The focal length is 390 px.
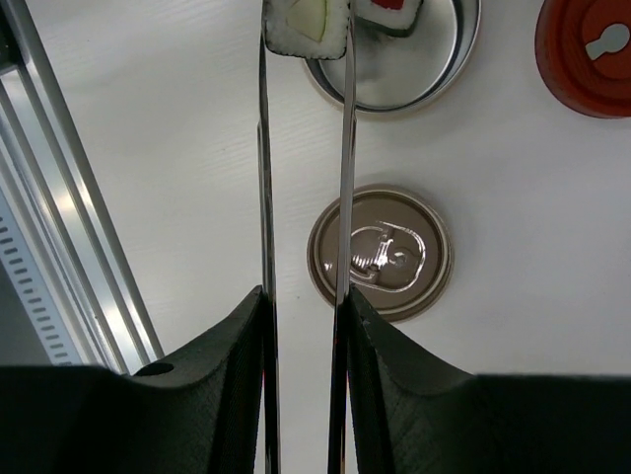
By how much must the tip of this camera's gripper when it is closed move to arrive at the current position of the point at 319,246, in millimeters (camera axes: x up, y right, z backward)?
(15, 8, -174)

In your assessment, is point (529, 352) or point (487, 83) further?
point (529, 352)

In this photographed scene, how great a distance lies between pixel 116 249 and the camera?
36.6 cm

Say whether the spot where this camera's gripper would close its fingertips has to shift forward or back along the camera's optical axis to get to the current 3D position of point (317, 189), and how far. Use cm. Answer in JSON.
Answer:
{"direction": "forward", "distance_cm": 16.9}

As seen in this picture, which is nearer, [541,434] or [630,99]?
[541,434]

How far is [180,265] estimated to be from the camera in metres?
0.360

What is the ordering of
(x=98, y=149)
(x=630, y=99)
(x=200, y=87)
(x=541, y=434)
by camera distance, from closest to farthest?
(x=541, y=434), (x=630, y=99), (x=200, y=87), (x=98, y=149)

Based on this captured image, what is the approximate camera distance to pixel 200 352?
0.085 m

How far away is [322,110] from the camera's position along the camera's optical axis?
299 mm

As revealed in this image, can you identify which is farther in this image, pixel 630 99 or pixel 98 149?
pixel 98 149

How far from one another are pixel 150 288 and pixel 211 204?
11.0 centimetres

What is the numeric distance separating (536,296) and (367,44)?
0.238m

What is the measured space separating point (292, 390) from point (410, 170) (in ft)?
0.779

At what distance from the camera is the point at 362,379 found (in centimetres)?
10.5

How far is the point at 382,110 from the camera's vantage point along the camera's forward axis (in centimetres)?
28.4

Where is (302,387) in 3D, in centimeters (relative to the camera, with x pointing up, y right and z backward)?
(-14.3, -1.3, -37.6)

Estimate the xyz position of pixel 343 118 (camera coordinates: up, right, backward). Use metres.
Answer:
(0.094, 0.022, -0.296)

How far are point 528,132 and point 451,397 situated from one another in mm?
293

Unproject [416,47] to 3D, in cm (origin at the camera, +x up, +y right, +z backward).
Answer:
(13.7, 7.2, -27.3)

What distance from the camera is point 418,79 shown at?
0.278 m

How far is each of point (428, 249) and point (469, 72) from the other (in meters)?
0.134

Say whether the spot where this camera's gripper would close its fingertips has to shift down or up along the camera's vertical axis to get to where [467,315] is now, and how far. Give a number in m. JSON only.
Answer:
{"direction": "down", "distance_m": 0.044}

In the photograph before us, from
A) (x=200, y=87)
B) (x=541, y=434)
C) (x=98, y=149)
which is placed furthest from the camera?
(x=98, y=149)

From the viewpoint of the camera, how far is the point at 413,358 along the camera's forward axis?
3.23 inches

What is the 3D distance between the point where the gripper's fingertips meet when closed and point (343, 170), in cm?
17.4

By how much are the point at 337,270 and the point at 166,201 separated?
164 millimetres

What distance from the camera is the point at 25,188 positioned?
36.1cm
